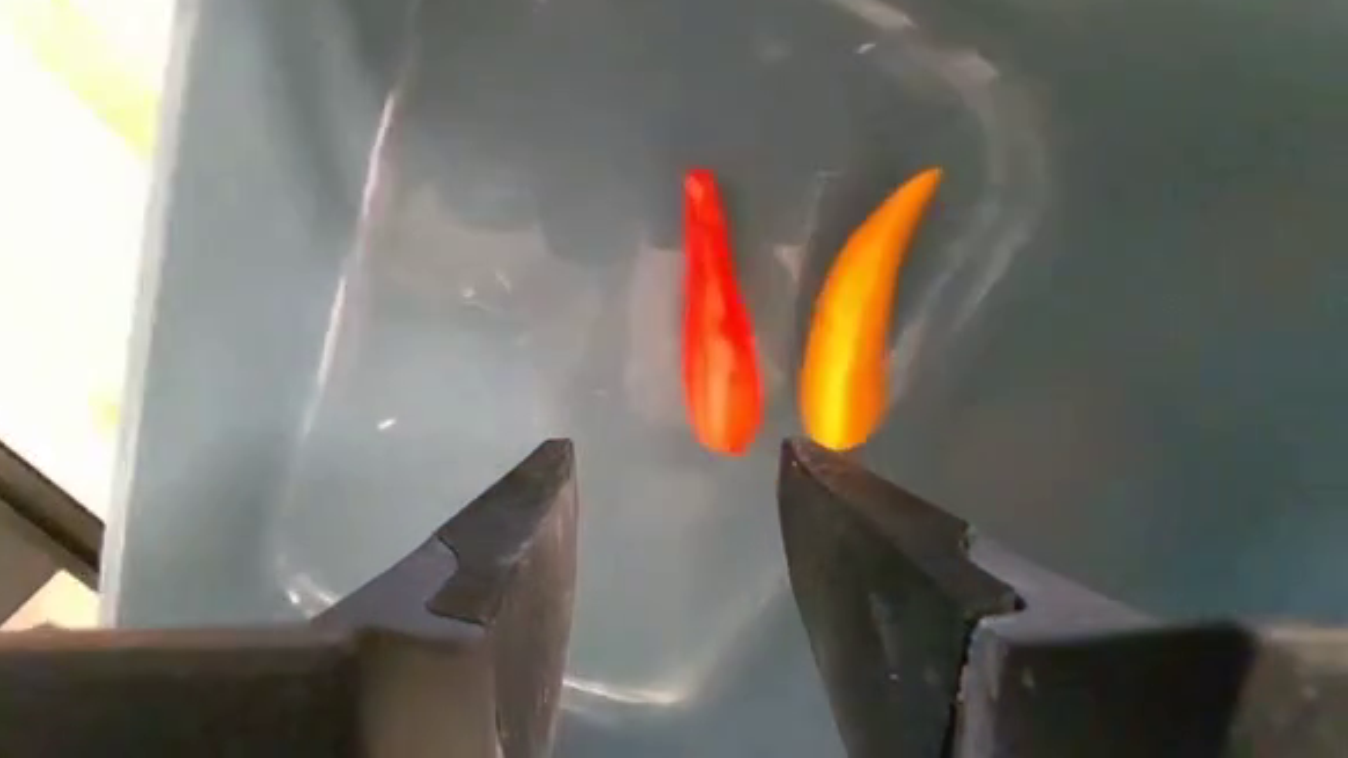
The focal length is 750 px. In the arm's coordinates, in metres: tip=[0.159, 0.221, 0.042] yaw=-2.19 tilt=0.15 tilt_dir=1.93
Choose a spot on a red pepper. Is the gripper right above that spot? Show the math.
Red pepper: pixel (716, 339)
Spot straight below the gripper: (691, 349)
Error right in the picture ≈ 0.005 m
Error up in the picture ≈ 0.002 m
Picture right, in the arm's axes = (cos(yaw), sin(yaw)) = (cos(-2.19), sin(-2.19)) = (-0.580, -0.814)
Picture up, in the arm's axes = (-sin(yaw), cos(yaw)) = (0.814, -0.580)
Move = error right × picture right + error up × picture up = 0.005 × (-0.580, -0.814) + 0.002 × (0.814, -0.580) = (-0.001, -0.005) m
Target = tip + move = (0.159, 0.221) + (-0.001, -0.005) = (0.158, 0.216) m
Length of the move = √((-0.001)² + (-0.005)²) = 0.005 m
Lined up (within 0.02 m)? 0.005 < 0.02, so yes
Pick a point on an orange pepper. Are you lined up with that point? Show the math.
Orange pepper: pixel (858, 321)
Spot straight below the gripper: (691, 349)
Error right in the picture ≈ 0.030 m
Error up in the picture ≈ 0.006 m
Picture right, in the arm's axes = (cos(yaw), sin(yaw)) = (cos(-2.19), sin(-2.19)) = (-0.580, -0.814)
Picture up, in the arm's axes = (-sin(yaw), cos(yaw)) = (0.814, -0.580)
Move = error right × picture right + error up × picture up = 0.030 × (-0.580, -0.814) + 0.006 × (0.814, -0.580) = (-0.013, -0.028) m
Target = tip + move = (0.159, 0.221) + (-0.013, -0.028) = (0.146, 0.193) m
Length of the move = √((-0.013)² + (-0.028)²) = 0.031 m
Lined up (within 0.02 m)? 0.031 ≥ 0.02, so no
